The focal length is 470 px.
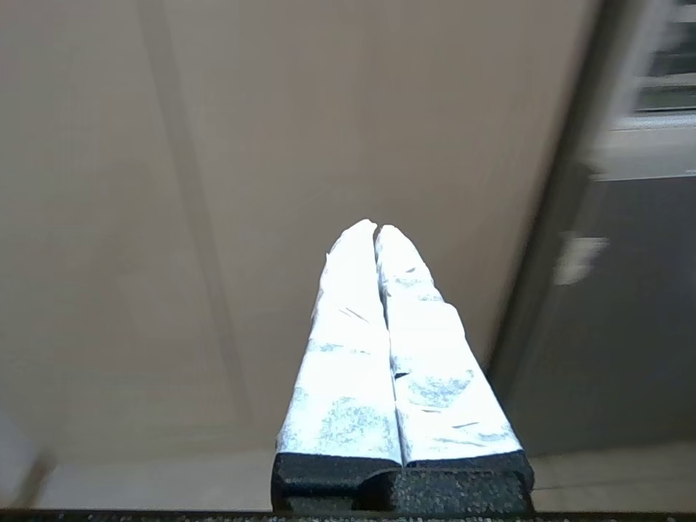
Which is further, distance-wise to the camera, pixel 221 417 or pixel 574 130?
pixel 221 417

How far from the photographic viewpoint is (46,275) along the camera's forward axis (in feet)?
2.394

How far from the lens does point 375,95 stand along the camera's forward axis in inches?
24.26

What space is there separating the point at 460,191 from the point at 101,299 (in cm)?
60.2

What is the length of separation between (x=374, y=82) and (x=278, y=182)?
7.43 inches

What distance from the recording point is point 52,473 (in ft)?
3.567

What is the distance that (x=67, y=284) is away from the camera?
74.8cm

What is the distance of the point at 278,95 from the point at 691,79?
0.566 meters

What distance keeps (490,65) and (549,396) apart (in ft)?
2.194

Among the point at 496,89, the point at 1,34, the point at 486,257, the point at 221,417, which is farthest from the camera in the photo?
the point at 221,417

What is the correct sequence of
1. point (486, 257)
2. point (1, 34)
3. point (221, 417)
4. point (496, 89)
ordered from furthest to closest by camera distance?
1. point (221, 417)
2. point (486, 257)
3. point (496, 89)
4. point (1, 34)

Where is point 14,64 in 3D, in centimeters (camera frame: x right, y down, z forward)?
(-38.4, -22.5, 53.5)

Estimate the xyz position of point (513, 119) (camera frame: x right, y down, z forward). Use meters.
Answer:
(0.223, -0.195, 0.665)

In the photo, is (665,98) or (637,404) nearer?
(665,98)

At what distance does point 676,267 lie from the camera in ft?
2.522

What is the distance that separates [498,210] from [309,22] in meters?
0.400

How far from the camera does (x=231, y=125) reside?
61.7 cm

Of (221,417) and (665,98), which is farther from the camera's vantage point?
(221,417)

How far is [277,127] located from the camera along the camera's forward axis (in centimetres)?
62.7

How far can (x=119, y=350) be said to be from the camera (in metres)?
0.862

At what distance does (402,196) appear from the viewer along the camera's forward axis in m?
0.722

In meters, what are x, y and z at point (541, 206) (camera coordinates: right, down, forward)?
(0.301, -0.086, 0.767)

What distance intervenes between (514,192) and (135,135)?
546mm
